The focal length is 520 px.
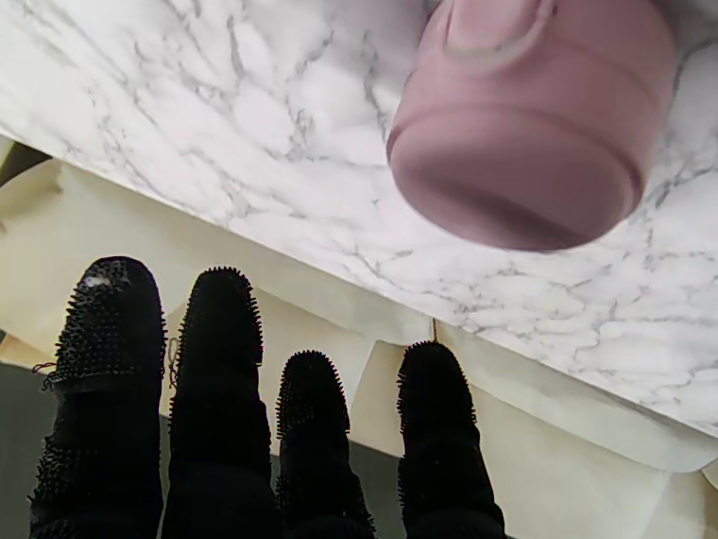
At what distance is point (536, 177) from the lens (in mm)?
115

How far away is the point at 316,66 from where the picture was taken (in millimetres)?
178

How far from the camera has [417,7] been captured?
14.0 cm

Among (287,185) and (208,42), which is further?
(287,185)

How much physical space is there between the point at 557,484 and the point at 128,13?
666 millimetres

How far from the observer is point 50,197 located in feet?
1.40

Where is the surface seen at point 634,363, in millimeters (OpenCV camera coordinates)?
(197, 68, 382)

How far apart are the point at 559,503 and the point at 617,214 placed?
62.8 centimetres

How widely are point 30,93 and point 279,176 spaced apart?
0.15 metres

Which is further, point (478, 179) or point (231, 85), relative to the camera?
point (231, 85)

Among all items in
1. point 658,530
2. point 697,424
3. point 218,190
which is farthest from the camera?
point 658,530

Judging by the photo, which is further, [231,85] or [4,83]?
[4,83]

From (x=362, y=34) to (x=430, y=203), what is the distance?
0.06 metres

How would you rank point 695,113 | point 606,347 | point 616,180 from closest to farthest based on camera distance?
point 616,180 → point 695,113 → point 606,347

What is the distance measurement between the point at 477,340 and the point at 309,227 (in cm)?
32.8

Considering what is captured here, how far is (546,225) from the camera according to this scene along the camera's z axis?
12.5cm

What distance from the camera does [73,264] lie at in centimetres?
42.9

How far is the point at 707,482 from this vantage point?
71.3 centimetres

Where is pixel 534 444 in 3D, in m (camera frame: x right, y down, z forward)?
(0.211, 0.212, 0.637)

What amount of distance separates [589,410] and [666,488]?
0.17 meters

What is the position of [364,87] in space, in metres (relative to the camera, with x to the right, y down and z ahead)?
(0.002, -0.064, 0.181)

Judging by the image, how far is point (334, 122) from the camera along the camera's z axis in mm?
209

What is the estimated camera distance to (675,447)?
2.215 ft
